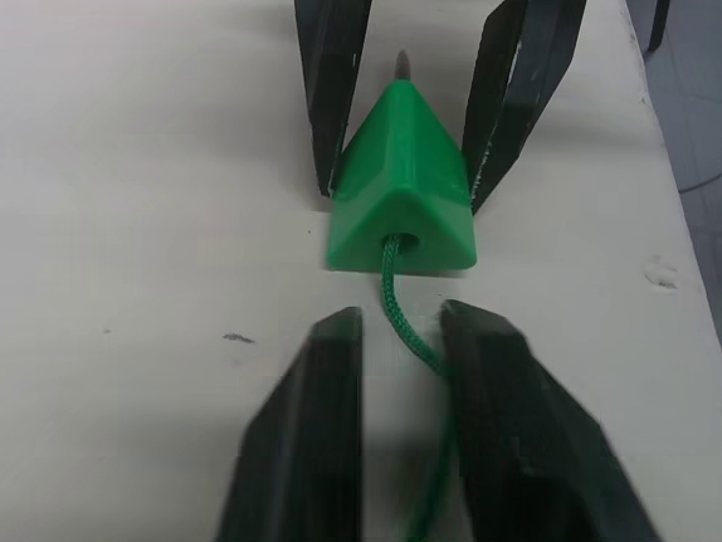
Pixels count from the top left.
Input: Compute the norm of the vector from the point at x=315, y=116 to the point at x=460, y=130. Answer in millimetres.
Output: 49 mm.
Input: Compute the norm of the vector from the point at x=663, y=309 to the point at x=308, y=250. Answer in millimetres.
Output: 84 mm.
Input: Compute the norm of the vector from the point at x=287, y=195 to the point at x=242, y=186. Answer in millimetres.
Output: 12 mm.
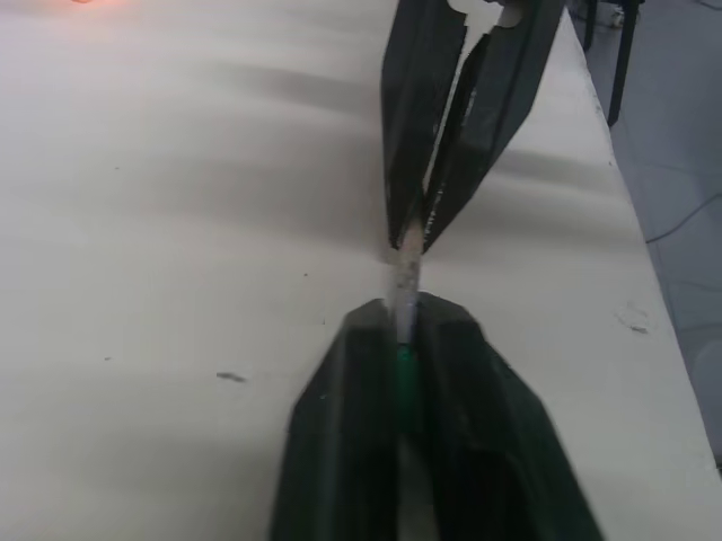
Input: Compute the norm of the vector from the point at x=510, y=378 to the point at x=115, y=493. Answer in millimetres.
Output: 74 mm.
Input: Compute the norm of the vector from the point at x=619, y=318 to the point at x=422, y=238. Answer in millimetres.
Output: 57 mm.
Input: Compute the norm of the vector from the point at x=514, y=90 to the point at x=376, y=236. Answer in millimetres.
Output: 48 mm.
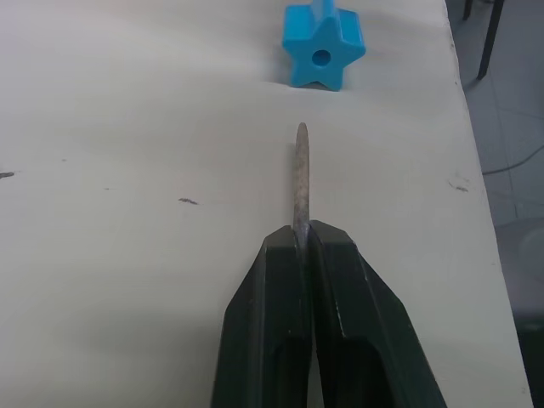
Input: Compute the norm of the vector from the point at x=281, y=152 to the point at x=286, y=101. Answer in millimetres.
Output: 30 mm.
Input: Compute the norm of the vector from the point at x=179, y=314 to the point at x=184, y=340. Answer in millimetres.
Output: 7 mm.
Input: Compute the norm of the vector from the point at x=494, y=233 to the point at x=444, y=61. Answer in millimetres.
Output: 101 mm.
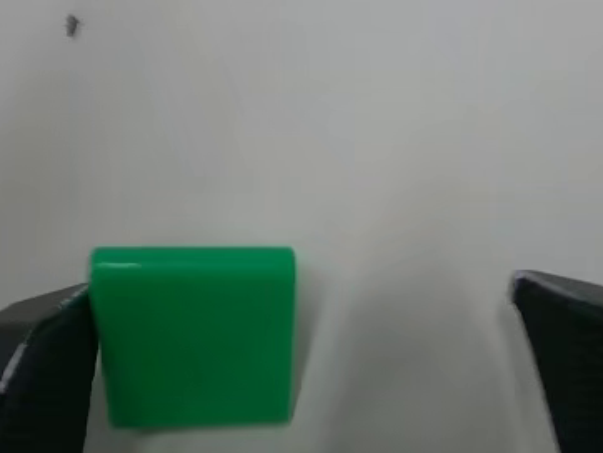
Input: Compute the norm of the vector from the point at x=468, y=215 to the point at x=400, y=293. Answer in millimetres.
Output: 20 mm.
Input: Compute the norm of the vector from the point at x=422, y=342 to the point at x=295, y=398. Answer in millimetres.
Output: 23 mm.
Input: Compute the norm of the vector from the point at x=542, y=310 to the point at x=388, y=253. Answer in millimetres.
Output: 30 mm.
